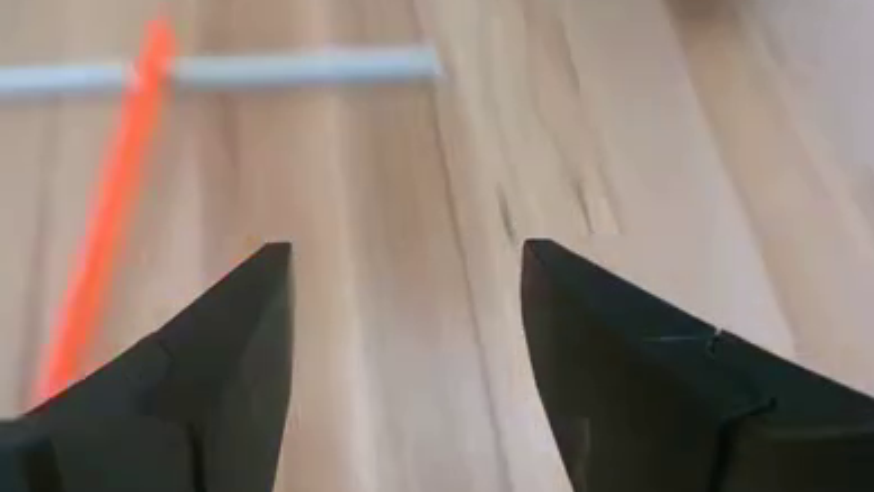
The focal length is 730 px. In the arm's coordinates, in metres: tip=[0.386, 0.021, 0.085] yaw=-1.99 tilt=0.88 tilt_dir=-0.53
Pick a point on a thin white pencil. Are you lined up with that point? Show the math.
Thin white pencil: at (340, 66)
Spot straight below the gripper: (330, 394)
Gap right in the image ≈ 0.002 m
Gap up in the image ≈ 0.108 m
Image right, in the arm's axes = (cos(yaw), sin(yaw)) = (cos(-1.99), sin(-1.99)) = (-0.407, -0.913)
Image up, in the arm's axes = (-sin(yaw), cos(yaw)) = (0.913, -0.407)
Move = gap right × image right + gap up × image up = 0.002 × (-0.407, -0.913) + 0.108 × (0.913, -0.407) = (0.098, -0.046) m
Target = tip + move = (0.386, 0.021) + (0.098, -0.046) = (0.484, -0.025) m
Length of the move = √(0.098² + (-0.046)²) = 0.108 m
Lined up (within 0.02 m)? 0.108 ≥ 0.02, so no
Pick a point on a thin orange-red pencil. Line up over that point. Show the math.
Thin orange-red pencil: at (120, 180)
Spot straight below the gripper: (330, 394)
Gap right in the image ≈ -0.065 m
Gap up in the image ≈ 0.061 m
Image right, in the arm's axes = (cos(yaw), sin(yaw)) = (cos(-1.99), sin(-1.99)) = (-0.407, -0.913)
Image up, in the arm's axes = (-sin(yaw), cos(yaw)) = (0.913, -0.407)
Move = gap right × image right + gap up × image up = -0.065 × (-0.407, -0.913) + 0.061 × (0.913, -0.407) = (0.082, 0.035) m
Target = tip + move = (0.386, 0.021) + (0.082, 0.035) = (0.468, 0.056) m
Length of the move = √(0.082² + 0.035²) = 0.089 m
Already lined up (within 0.02 m)? 0.089 ≥ 0.02, so no
